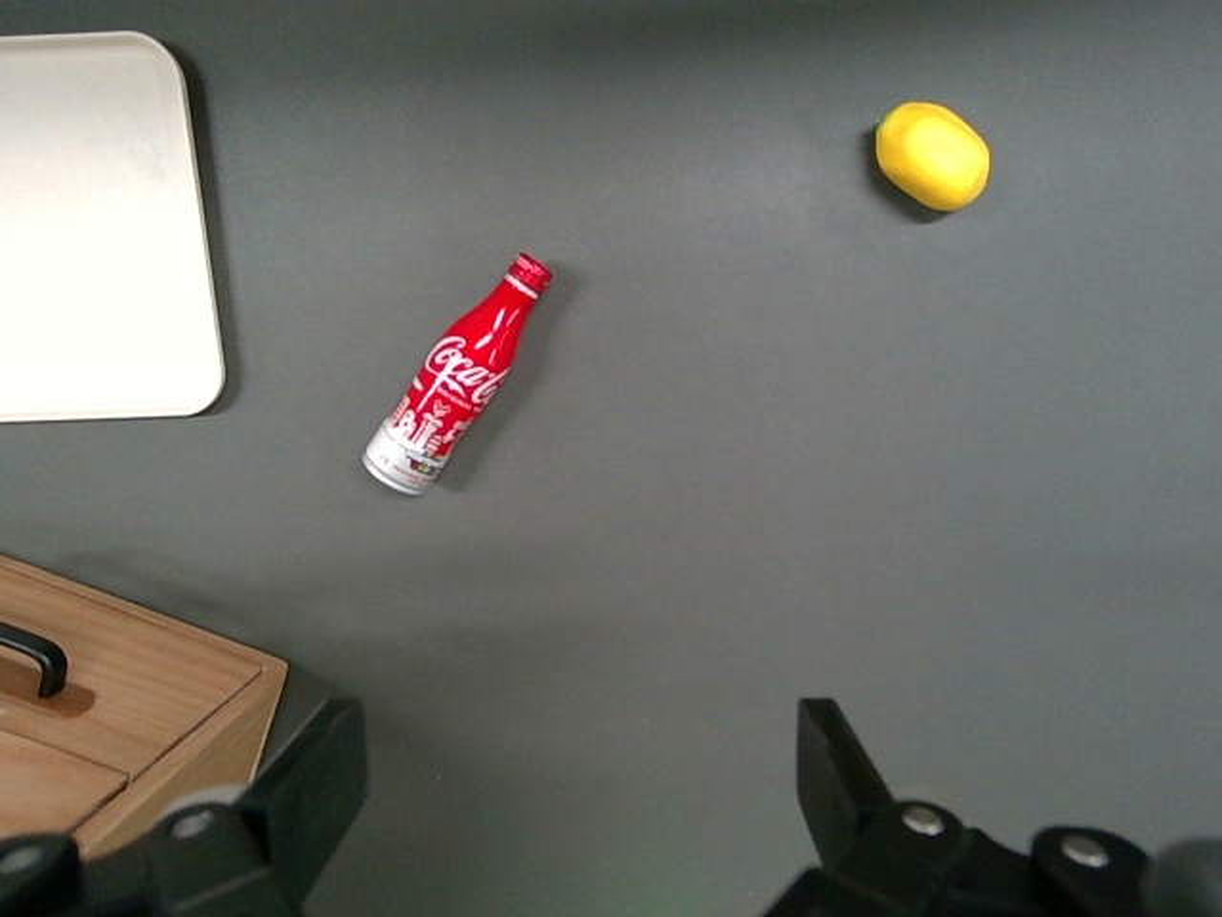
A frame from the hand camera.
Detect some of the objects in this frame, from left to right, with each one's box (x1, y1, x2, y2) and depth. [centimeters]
1. wooden drawer cabinet: [0, 558, 286, 856], 48.0 cm
2. white tray: [0, 32, 223, 422], 54.9 cm
3. red coca-cola bottle: [363, 254, 552, 495], 50.9 cm
4. yellow lemon: [874, 101, 991, 212], 48.4 cm

